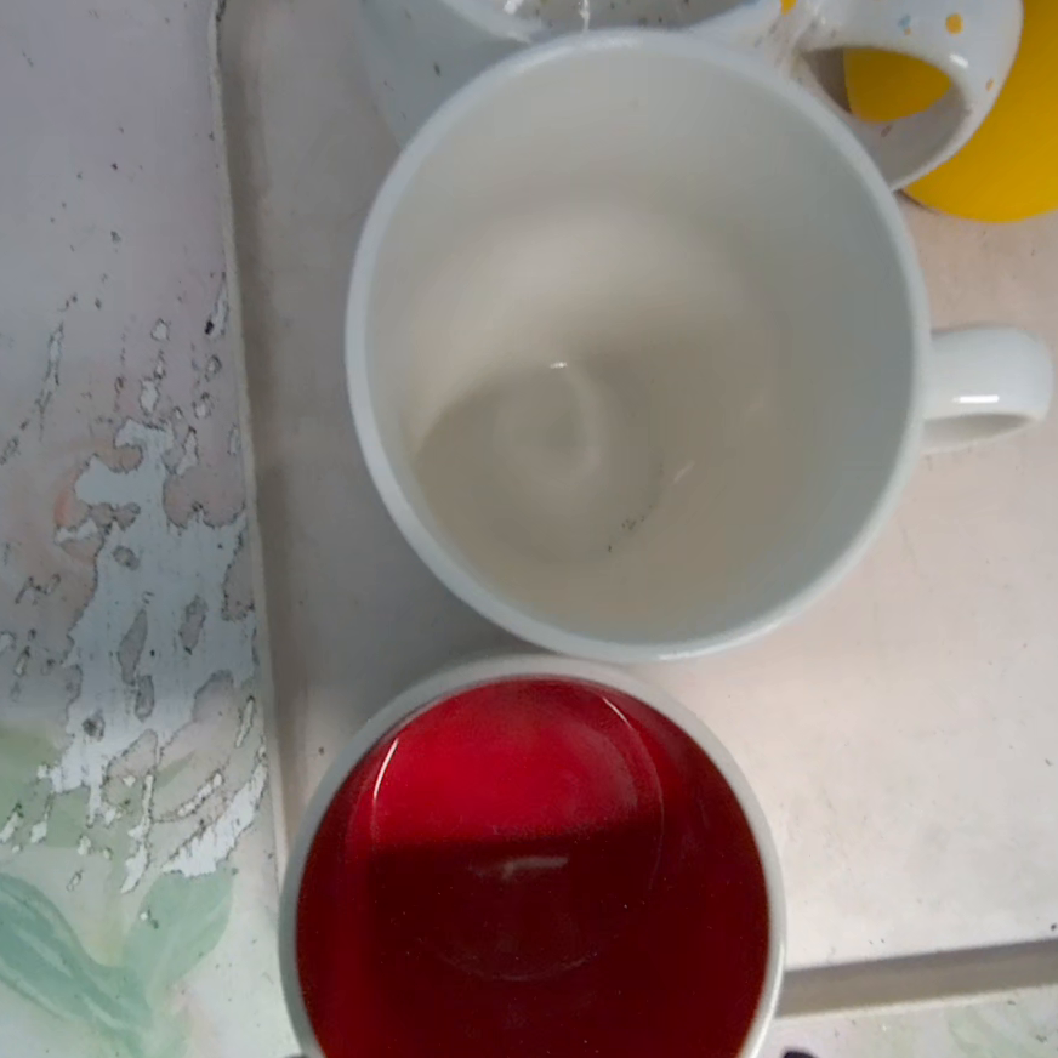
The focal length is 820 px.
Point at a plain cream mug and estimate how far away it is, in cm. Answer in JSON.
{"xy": [566, 206], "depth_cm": 14.1}
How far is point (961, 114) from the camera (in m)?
0.136
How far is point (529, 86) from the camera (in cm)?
11.1
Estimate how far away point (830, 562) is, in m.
0.115
